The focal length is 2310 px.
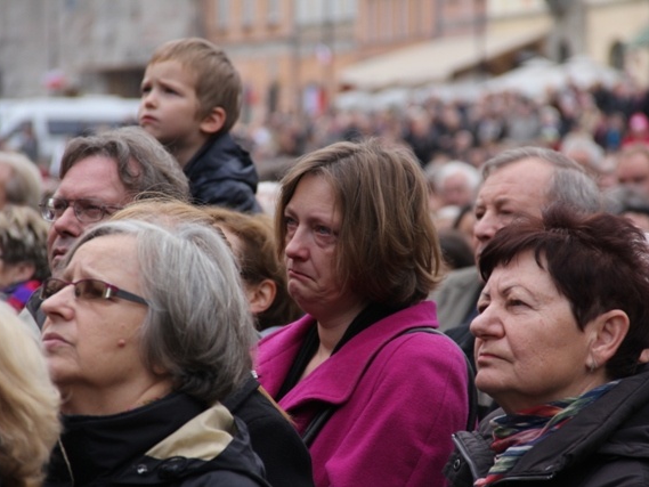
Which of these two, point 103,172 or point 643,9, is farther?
point 643,9

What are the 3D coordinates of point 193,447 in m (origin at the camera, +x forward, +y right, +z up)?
(5.12, -0.29, -0.45)

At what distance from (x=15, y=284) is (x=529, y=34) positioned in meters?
63.4

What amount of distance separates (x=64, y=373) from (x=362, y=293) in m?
1.80

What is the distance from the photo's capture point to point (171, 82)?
9.20m

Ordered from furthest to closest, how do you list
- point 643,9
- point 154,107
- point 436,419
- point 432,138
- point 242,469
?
point 643,9, point 432,138, point 154,107, point 436,419, point 242,469

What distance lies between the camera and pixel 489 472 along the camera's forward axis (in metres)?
5.82

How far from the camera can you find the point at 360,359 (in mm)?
6605

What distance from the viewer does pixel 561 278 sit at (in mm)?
5891

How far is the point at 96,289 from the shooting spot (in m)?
5.30

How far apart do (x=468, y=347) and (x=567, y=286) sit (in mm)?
2086

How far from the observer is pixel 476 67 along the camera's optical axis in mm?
71224

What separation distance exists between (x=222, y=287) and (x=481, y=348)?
848 millimetres

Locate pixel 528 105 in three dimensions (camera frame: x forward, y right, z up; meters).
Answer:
(38.50, 3.41, 2.30)

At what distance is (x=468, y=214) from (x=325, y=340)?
21.6ft

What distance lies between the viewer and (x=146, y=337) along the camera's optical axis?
5241 mm

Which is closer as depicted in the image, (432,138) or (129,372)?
(129,372)

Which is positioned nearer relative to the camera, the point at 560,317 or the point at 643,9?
the point at 560,317

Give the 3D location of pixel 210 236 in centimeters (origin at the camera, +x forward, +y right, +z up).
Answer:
(561, -28, 2)

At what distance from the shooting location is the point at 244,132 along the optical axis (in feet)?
172

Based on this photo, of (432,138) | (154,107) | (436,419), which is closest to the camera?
(436,419)

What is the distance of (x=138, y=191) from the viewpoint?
7.26 meters

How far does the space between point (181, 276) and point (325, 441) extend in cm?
127
